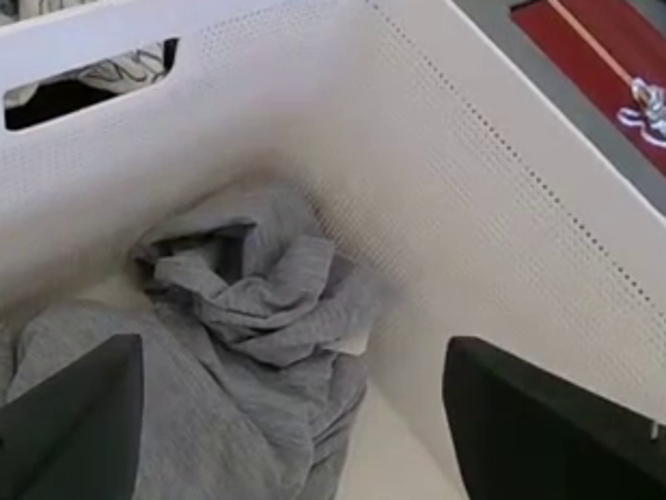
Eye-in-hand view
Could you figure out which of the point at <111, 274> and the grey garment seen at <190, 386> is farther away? The farther one is the point at <111, 274>.
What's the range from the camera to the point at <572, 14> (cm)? Estimated at 232.9 cm.
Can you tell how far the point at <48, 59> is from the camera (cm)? About 24.7 cm from the camera.
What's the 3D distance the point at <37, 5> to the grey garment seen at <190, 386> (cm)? Around 23.7 cm, point to point.
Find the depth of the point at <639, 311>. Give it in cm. Maybe 31.2 cm.
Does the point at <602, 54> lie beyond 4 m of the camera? no
